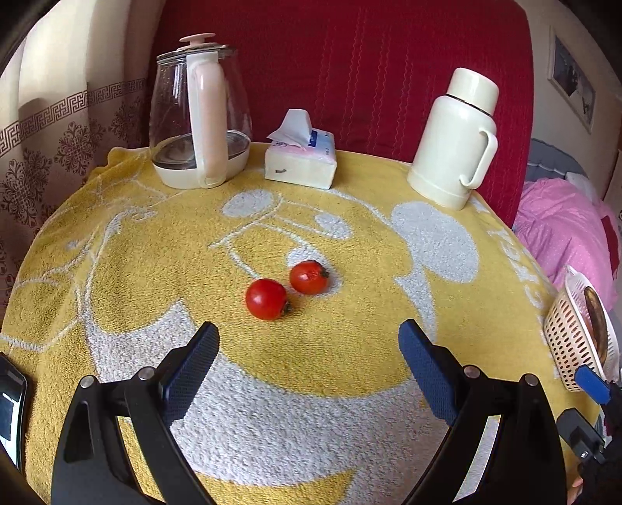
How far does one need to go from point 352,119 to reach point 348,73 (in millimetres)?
178

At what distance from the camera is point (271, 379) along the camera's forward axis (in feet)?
0.45

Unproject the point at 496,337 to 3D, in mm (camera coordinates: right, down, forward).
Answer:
(189, 82, 175)

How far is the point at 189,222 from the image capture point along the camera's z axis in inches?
8.78

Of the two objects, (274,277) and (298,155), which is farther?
(298,155)

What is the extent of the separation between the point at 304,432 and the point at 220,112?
262mm

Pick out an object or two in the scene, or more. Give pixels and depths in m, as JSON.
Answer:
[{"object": "red quilted wall", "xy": [350, 70], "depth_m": 0.629}]

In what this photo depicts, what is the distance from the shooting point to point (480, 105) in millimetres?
243

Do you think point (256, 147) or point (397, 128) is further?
point (397, 128)

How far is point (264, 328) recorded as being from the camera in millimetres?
163

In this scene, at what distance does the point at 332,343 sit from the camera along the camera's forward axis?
16.2 cm

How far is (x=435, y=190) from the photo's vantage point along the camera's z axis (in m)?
0.35

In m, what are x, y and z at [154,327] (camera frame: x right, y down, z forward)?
(-0.113, 0.052, 0.143)

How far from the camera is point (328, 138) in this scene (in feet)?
1.12

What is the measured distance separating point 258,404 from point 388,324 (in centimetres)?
11.4

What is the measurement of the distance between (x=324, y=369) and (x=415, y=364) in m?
0.07

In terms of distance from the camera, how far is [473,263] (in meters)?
0.25

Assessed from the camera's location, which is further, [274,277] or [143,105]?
[143,105]
